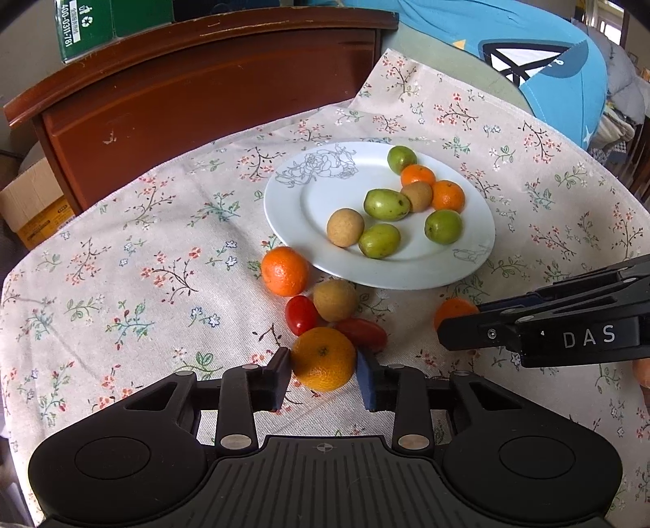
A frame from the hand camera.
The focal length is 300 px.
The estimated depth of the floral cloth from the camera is 8.2 inches.
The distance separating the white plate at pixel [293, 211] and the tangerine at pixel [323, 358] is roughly 5.6 inches.
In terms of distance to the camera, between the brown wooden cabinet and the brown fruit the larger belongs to the brown wooden cabinet.
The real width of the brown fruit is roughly 1.1 inches.
